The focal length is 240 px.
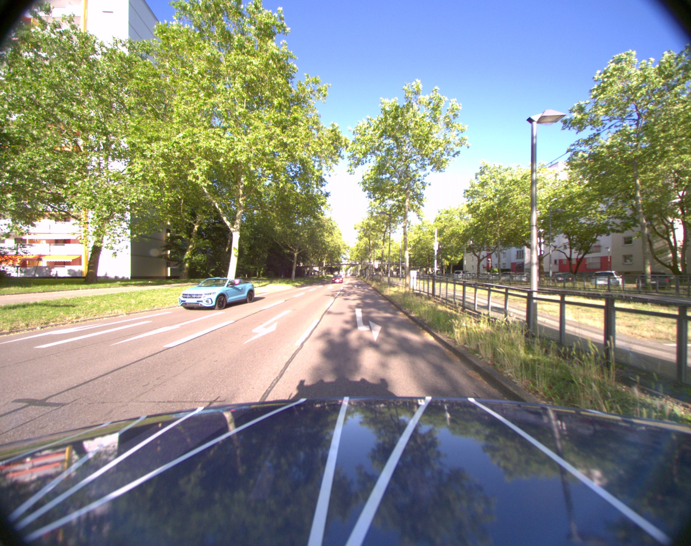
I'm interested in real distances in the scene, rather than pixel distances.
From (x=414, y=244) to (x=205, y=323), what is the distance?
47677 millimetres

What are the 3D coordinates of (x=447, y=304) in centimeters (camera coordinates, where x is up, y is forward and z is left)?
(-105, 889, -369)

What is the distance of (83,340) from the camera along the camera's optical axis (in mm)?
6697

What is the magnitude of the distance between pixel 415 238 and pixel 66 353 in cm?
5230

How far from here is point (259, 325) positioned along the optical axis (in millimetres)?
8353

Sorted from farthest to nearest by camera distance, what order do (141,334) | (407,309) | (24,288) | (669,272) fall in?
(669,272), (24,288), (407,309), (141,334)

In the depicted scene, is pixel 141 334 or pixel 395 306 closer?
pixel 141 334

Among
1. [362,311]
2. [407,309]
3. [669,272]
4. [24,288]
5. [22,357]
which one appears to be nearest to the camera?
[22,357]

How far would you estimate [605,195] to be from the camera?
790 inches

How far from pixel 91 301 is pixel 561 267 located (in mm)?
64199

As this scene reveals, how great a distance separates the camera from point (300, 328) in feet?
25.4

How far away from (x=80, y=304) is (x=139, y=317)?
9.64 ft

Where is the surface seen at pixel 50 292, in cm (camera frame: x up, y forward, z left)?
(-93, 1357, 1656)

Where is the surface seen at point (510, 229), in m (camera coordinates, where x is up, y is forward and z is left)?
(5.68, 29.66, -20.06)

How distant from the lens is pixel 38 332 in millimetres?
7423

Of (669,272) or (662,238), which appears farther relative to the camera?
(669,272)

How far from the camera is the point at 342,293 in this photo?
1972 cm

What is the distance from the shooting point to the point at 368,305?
12602 millimetres

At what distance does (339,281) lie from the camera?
3754 cm

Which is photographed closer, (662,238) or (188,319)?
(188,319)

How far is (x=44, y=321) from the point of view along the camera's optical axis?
26.0ft

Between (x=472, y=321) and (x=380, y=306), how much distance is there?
6.05 meters

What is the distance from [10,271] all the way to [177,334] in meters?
17.8
